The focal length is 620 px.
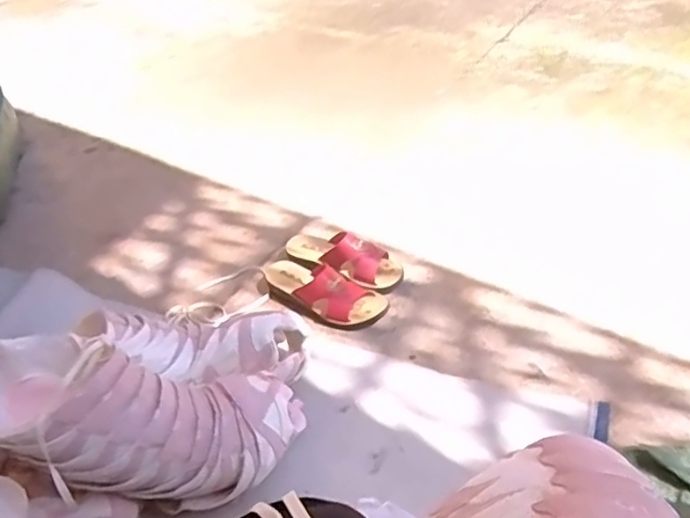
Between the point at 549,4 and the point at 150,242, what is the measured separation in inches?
56.28

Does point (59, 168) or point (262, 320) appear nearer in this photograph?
point (262, 320)

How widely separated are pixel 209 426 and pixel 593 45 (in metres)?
1.488

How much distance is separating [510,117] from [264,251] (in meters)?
0.702

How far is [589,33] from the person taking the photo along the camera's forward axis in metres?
1.761

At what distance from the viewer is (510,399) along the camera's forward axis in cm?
91.1

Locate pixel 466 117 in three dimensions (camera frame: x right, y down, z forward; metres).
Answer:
(0.307, -0.357, 1.569)

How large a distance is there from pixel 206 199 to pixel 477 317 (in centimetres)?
63.8

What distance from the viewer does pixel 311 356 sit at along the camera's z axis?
0.964 metres

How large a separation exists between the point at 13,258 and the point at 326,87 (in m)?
1.061

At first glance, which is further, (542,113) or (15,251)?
(542,113)

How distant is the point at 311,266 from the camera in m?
1.125

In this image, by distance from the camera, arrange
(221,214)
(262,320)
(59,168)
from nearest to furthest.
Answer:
(262,320), (221,214), (59,168)

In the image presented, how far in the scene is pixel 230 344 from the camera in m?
0.860

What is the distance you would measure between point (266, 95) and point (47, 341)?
139.3 centimetres

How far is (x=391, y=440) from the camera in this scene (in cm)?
87.9

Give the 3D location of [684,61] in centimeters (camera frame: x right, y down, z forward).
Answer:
(86.0, -50.2, 157.9)

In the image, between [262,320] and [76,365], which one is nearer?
[76,365]

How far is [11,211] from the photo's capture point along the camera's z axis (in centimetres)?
141.0

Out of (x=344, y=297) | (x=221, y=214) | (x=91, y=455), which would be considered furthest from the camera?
(x=221, y=214)

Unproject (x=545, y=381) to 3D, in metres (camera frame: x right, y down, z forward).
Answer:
(0.296, 0.181, 0.920)

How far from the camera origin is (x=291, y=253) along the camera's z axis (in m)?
1.159

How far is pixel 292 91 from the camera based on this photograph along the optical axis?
77.99 inches
